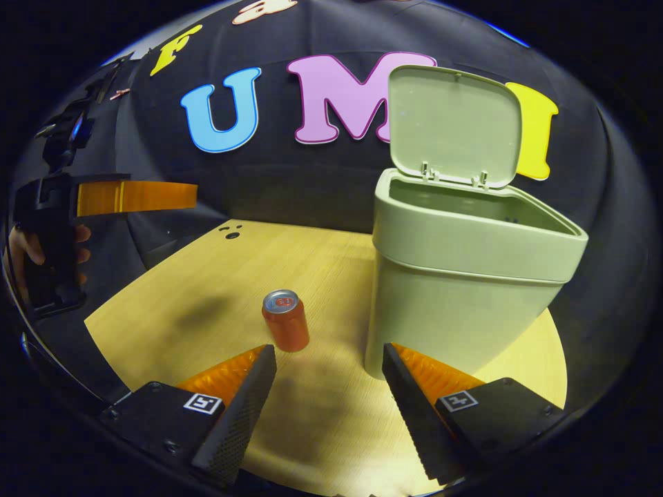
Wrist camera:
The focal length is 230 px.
Query: From the camera's point of view, is the surface at (400, 189) or the surface at (419, 296) farther away? Tell me briefly.
Result: The farther one is the surface at (400, 189).
Query: Would the surface at (497, 237) be more than 0.06 m from the camera in this shot? Write 1 for yes and 0 for no.
Result: 1
Query: How far away does the surface at (385, 107) sit from the point where this was shot? Use metres. Tell me briefly.
Result: Estimated at 0.385 m.
Query: Looking at this photo, what's the depth of the surface at (244, 119)? Use metres. Tell me briefly.
Result: 0.484 m, roughly.
Query: is the surface at (412, 140) closer than 0.1 m to the camera
Write 1 for yes and 0 for no.
Result: 0
Query: Using depth, how far is the surface at (385, 107) from the surface at (244, 119)? Use metres. Tell me briefly.
Result: It comes to 0.375 m.
